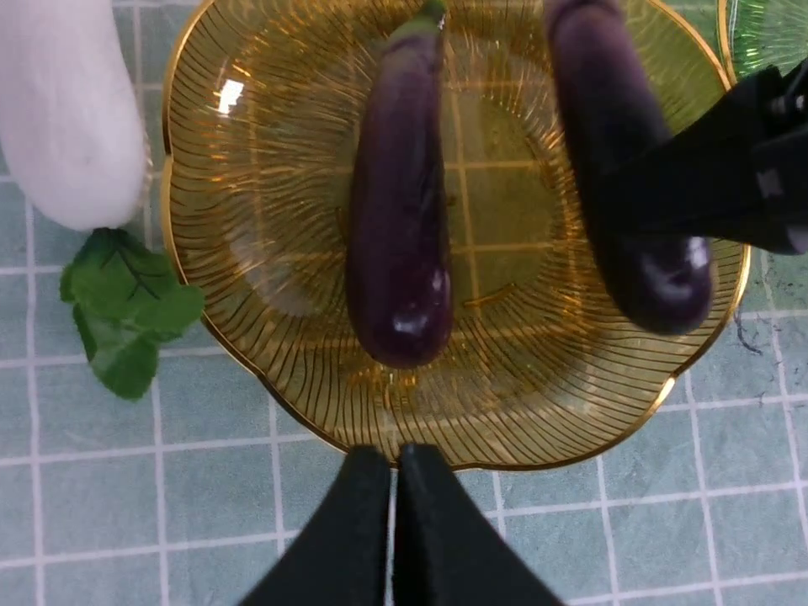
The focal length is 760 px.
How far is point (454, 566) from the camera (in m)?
0.080
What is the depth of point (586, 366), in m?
0.340
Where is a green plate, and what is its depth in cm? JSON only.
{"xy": [770, 30], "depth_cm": 38.4}
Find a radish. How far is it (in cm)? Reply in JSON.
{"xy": [67, 114], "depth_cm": 28.1}
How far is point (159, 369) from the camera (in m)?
0.321
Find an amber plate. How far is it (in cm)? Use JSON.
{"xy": [550, 380], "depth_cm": 33.9}
